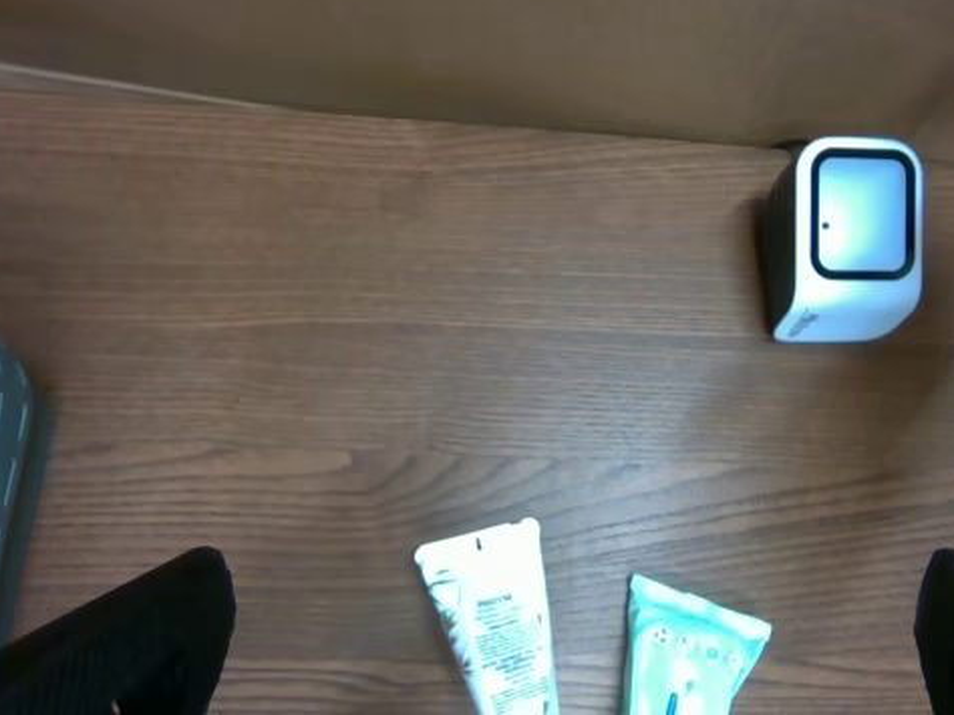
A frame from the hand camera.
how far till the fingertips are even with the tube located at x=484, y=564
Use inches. 8.7
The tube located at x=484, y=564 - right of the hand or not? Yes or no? no
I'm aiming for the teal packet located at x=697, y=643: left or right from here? right
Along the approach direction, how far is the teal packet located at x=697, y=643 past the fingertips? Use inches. 7.9
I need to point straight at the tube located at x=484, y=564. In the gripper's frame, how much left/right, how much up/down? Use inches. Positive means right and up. -1.8, -8.2
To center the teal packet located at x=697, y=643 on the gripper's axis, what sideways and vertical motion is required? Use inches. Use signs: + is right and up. 3.2, -9.9
